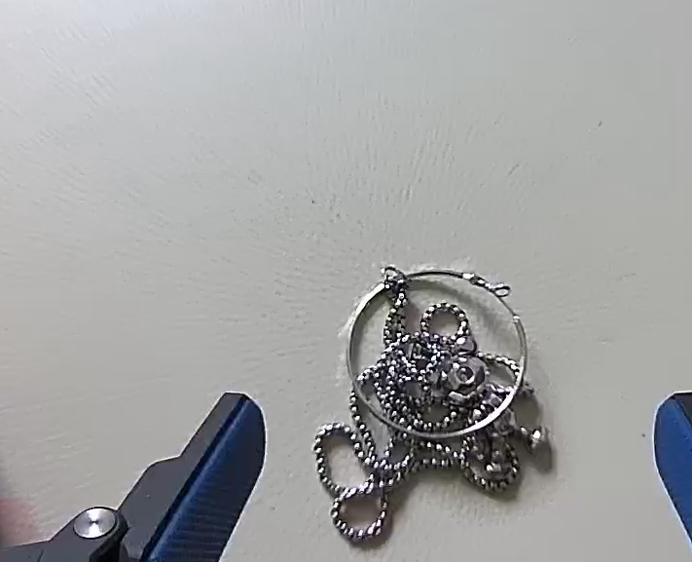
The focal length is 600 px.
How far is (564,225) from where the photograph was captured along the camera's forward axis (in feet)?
0.61

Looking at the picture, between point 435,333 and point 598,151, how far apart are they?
0.297ft

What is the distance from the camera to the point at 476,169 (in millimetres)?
189

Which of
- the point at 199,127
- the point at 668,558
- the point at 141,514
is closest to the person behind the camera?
the point at 141,514

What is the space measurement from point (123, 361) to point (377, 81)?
123 mm

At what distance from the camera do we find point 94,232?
17.3 cm

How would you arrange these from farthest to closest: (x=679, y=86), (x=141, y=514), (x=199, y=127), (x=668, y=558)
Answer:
(x=679, y=86)
(x=199, y=127)
(x=668, y=558)
(x=141, y=514)

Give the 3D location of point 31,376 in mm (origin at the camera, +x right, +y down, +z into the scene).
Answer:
(-94, 29, 158)

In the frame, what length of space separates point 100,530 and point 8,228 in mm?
128

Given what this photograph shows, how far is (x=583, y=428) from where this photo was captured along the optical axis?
16.4cm

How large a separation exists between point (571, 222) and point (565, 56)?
0.07m

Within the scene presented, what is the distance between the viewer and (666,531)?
0.505ft

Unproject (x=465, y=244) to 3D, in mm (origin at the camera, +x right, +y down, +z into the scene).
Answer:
(37, -11, 181)

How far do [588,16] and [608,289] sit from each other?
0.12 m

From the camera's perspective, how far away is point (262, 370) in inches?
6.50

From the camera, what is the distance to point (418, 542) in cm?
15.2

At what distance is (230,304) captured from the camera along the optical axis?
6.70 inches

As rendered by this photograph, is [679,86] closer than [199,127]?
No

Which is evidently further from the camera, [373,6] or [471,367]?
[373,6]

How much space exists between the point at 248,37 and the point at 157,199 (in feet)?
0.23

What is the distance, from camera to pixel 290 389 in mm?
164

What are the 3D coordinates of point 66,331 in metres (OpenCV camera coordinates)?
(-0.083, 0.016, 0.163)

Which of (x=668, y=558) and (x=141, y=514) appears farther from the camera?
(x=668, y=558)
